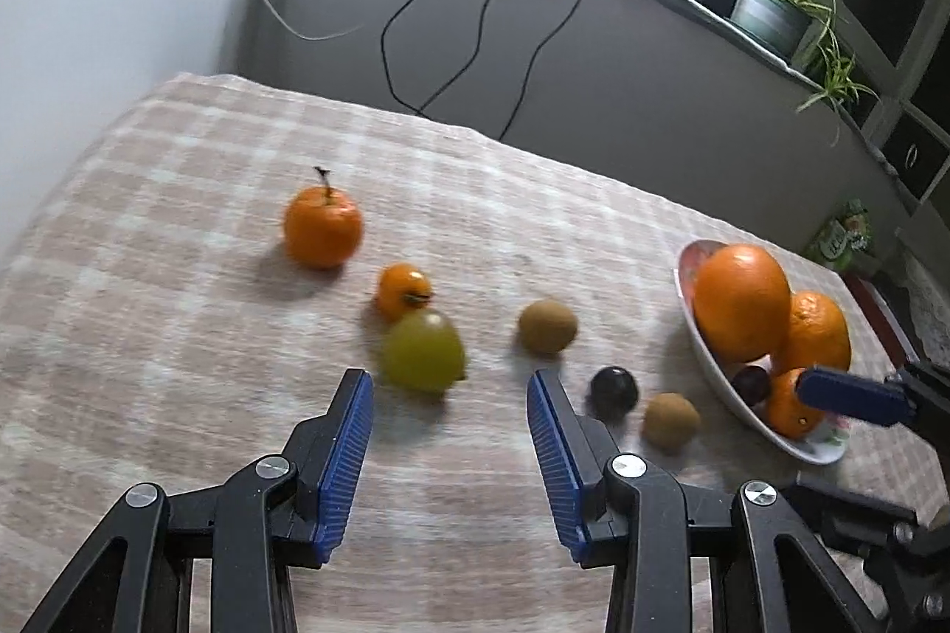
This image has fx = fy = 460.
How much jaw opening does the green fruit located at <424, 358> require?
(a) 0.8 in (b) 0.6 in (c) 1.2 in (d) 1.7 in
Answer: (c) 1.2 in
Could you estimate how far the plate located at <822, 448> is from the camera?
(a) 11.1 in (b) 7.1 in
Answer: (b) 7.1 in
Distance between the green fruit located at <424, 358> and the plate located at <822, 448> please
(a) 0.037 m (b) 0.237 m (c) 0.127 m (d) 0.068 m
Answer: (b) 0.237 m
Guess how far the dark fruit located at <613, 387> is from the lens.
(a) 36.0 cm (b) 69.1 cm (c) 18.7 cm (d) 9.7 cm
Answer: (c) 18.7 cm
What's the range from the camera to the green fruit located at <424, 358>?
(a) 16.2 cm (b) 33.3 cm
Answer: (a) 16.2 cm
